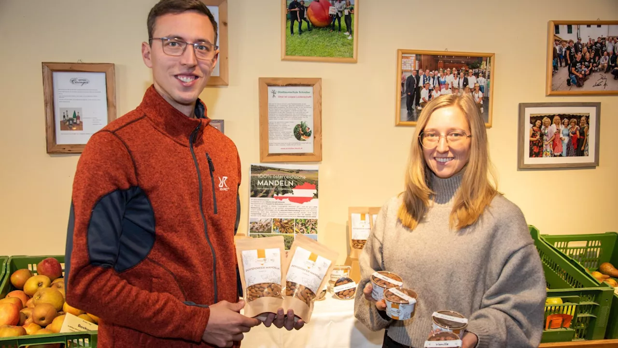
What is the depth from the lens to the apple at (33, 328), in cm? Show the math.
Edge pixels: (23, 327), (42, 328)
Actual span across the line of sight ≈ 7.6 cm
Span in pixels = √((42 - 23)² + (328 - 327)²) = 19 px
Focal length ≈ 390 px
Depth = focal length · actual span / span in pixels = 390 · 7.6 / 19 = 156.0 cm
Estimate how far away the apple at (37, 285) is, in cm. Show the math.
Edge pixels: (23, 291), (48, 277)
Actual span across the line of sight ≈ 13.3 cm
Span in pixels = √((48 - 23)² + (291 - 277)²) = 29 px
Depth = focal length · actual span / span in pixels = 390 · 13.3 / 29 = 178.9 cm
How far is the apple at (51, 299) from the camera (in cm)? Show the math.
Edge pixels: (32, 299), (64, 299)
Actual span across the line of sight ≈ 14.5 cm
Span in pixels = 64 - 32 = 32 px
Depth = focal length · actual span / span in pixels = 390 · 14.5 / 32 = 176.7 cm
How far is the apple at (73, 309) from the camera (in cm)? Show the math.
Edge pixels: (64, 302), (84, 313)
Actual span across the line of sight ≈ 9.8 cm
Span in pixels = √((84 - 64)² + (313 - 302)²) = 23 px
Depth = focal length · actual span / span in pixels = 390 · 9.8 / 23 = 166.2 cm
